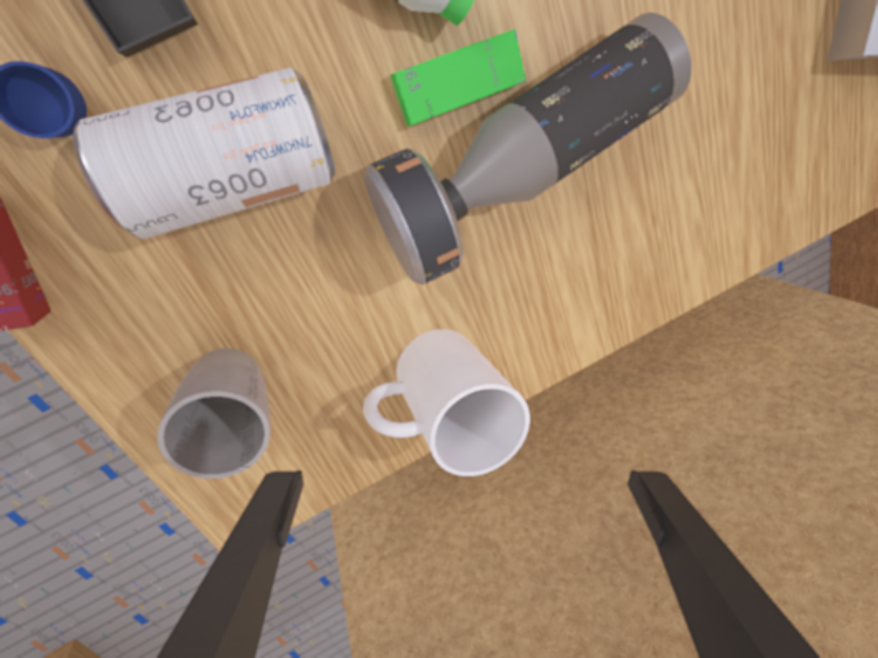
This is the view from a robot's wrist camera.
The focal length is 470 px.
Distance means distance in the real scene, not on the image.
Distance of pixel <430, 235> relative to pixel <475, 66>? About 132 millimetres
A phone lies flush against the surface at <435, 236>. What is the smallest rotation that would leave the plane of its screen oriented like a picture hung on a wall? About 84 degrees
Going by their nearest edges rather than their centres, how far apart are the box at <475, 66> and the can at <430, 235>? About 22 millimetres
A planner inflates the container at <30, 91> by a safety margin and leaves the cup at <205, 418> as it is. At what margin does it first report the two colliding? About 151 millimetres
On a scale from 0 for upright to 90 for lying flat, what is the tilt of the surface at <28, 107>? About 90 degrees
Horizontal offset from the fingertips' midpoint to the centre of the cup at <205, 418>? About 131 millimetres
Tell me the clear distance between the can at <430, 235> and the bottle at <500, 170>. About 3 millimetres
